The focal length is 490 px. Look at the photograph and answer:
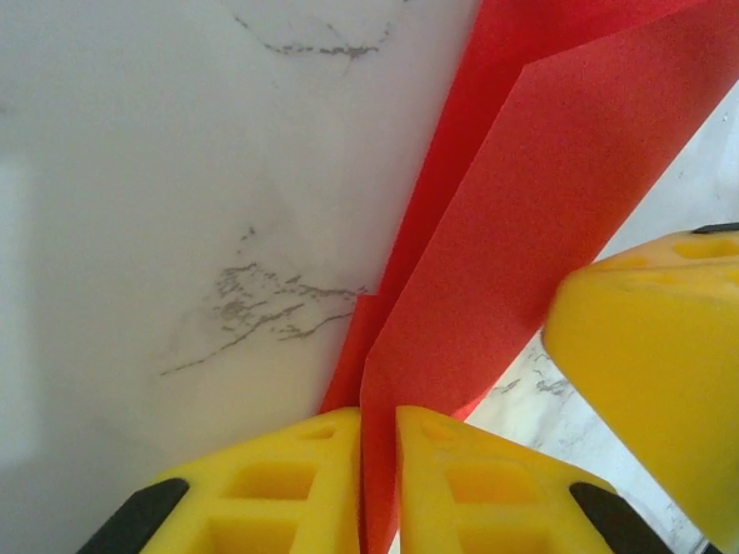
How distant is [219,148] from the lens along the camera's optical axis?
0.209 feet

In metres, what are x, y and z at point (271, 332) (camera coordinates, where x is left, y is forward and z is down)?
(0.015, 0.075, 0.008)

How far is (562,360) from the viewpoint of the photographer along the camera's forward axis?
8.2 cm

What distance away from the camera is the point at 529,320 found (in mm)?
100

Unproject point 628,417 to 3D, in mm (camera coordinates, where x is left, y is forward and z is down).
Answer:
(-39, 72, 21)

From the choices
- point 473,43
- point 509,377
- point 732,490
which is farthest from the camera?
point 509,377

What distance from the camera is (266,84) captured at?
0.066 m

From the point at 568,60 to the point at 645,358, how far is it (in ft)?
0.172

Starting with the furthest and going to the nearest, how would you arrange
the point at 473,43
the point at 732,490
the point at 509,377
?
the point at 509,377 → the point at 473,43 → the point at 732,490

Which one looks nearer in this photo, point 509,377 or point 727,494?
point 727,494

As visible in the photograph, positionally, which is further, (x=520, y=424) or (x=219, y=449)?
(x=520, y=424)

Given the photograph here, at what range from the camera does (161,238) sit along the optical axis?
0.062m

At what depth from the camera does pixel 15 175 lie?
51 mm

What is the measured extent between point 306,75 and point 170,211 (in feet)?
0.088

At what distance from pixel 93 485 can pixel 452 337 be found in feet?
0.203

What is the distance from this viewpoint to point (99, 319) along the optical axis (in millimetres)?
59

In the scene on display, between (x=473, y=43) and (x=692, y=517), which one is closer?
(x=692, y=517)

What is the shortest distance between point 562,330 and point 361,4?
0.198 ft

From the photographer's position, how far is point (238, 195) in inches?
2.63

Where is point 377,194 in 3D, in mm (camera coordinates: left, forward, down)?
(-1, 82, -14)

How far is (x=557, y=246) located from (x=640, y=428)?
3.7 centimetres

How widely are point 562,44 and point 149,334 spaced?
0.282ft

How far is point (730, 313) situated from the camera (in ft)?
0.198
